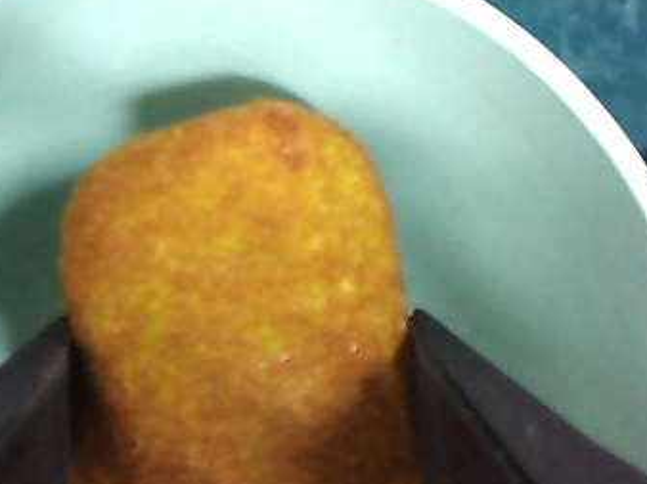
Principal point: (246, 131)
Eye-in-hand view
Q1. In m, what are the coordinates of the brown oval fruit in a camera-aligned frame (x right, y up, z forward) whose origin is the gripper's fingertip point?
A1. -0.002, 0.012, -0.016

